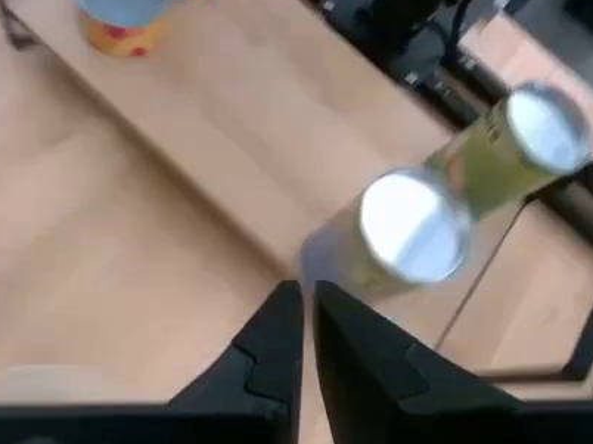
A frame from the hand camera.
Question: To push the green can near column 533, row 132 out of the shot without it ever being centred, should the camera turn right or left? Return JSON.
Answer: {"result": "left"}

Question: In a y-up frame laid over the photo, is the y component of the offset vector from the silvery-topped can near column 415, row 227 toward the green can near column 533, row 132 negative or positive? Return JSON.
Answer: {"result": "positive"}

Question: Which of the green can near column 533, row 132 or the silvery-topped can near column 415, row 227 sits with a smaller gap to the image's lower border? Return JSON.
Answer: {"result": "the silvery-topped can"}

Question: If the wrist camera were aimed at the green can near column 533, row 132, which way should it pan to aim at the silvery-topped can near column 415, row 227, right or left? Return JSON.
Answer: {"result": "left"}

